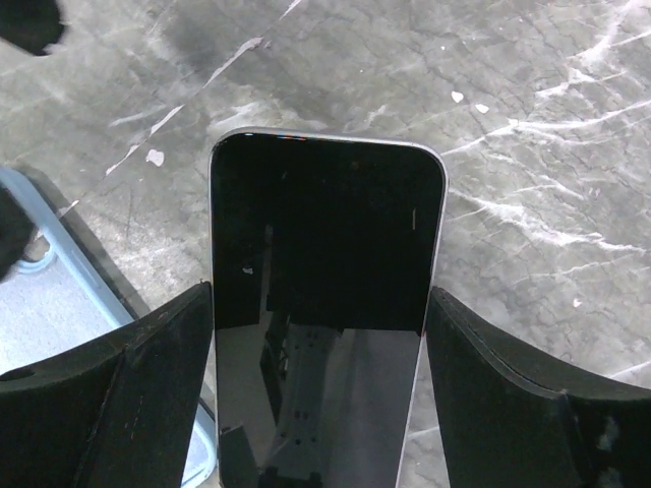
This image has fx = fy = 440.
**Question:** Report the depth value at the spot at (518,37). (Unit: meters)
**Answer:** 0.167

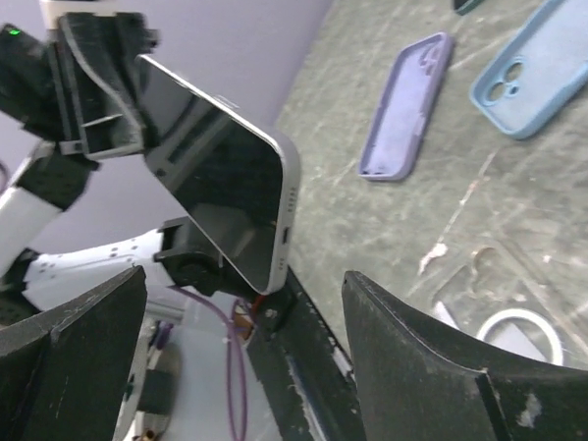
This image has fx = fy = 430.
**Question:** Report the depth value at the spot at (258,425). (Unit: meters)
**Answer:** 0.485

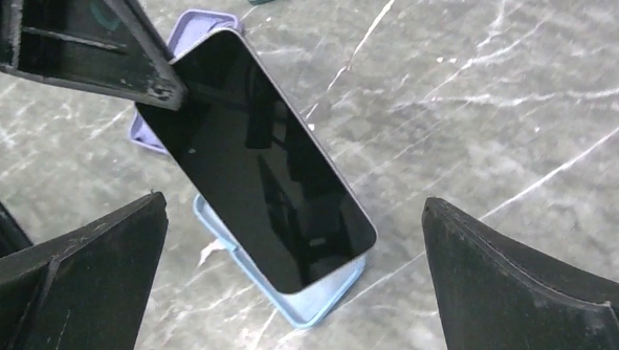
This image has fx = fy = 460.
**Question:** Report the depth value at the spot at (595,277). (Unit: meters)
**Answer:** 0.083

